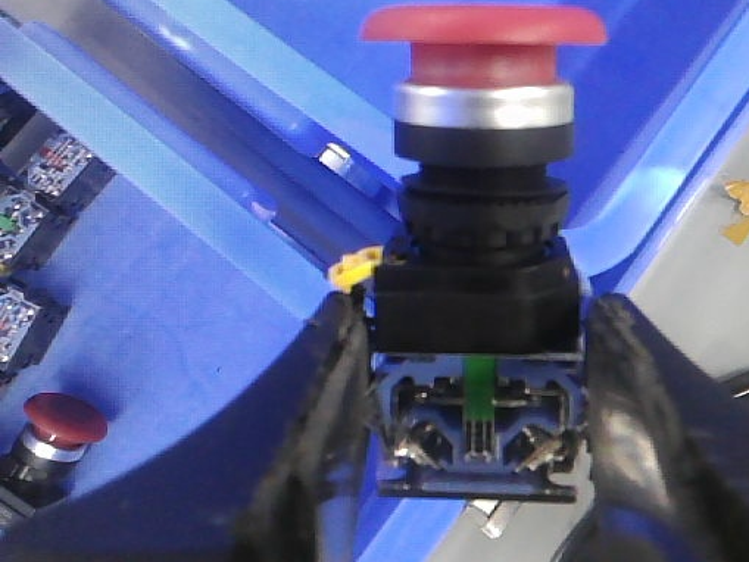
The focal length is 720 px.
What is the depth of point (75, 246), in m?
0.374
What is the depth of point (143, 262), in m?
0.373
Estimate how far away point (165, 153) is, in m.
0.224
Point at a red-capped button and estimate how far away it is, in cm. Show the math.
Position in the image: (66, 424)
Endpoints: (30, 420), (106, 420)
Apparent size = 106 - 30 = 76 px
True size: about 3.4 cm
Distance from the camera = focal length * true size / apparent size = 720 * 3.4 / 76 = 32.2 cm
